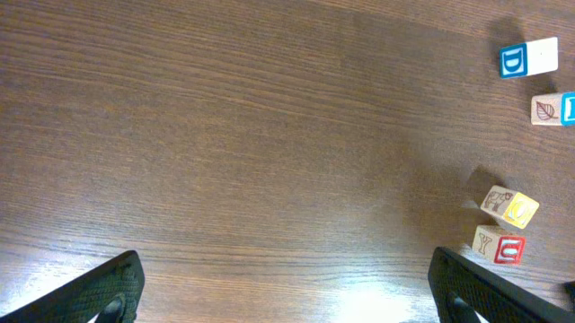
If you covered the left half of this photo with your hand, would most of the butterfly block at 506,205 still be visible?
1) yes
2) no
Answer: 1) yes
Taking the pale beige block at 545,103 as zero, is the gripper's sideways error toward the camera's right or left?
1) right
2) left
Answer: 2) left
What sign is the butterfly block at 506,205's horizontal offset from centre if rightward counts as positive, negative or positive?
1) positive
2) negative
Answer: 1) positive
